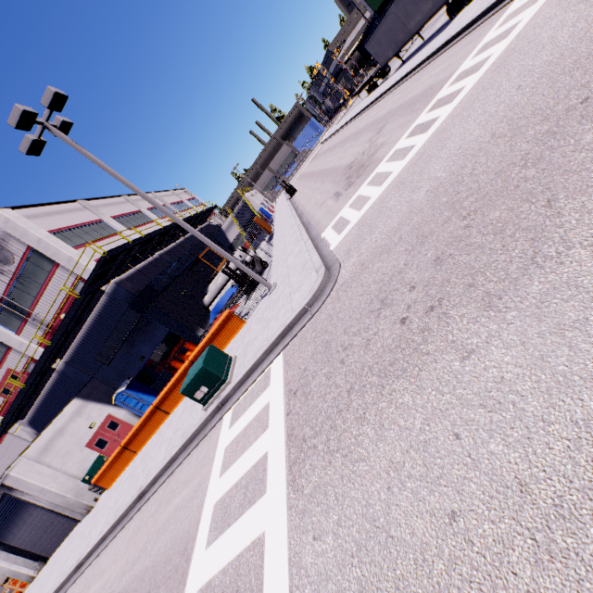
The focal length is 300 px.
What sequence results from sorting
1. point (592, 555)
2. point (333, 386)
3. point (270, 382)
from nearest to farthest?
point (592, 555) → point (333, 386) → point (270, 382)

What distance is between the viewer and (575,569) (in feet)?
6.15

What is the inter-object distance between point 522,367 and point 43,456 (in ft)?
78.2

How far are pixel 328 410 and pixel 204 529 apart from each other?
12.4 feet

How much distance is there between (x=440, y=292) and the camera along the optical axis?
4.45m

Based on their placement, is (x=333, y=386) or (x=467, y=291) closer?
(x=467, y=291)

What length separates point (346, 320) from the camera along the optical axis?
636 centimetres

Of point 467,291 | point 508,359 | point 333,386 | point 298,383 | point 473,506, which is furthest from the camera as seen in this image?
point 298,383

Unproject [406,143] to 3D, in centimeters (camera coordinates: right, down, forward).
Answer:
(395, -552, 1068)

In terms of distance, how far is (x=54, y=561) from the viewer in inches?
673

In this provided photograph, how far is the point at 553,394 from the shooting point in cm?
253

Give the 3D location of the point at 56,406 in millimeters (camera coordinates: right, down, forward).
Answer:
(-19488, 8899, 24031)

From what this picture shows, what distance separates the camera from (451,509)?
2629 millimetres

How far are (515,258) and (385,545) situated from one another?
3.53 metres

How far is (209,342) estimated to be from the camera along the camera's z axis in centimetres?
1355

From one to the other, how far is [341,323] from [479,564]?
4433 millimetres

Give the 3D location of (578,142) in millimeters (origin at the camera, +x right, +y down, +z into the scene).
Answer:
(3806, -2081, 4000)

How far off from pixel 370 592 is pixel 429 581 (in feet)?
2.16

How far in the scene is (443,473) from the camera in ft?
9.40

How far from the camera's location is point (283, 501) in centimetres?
451

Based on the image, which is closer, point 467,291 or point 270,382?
point 467,291

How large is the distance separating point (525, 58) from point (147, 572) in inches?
580

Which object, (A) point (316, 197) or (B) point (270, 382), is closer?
(B) point (270, 382)
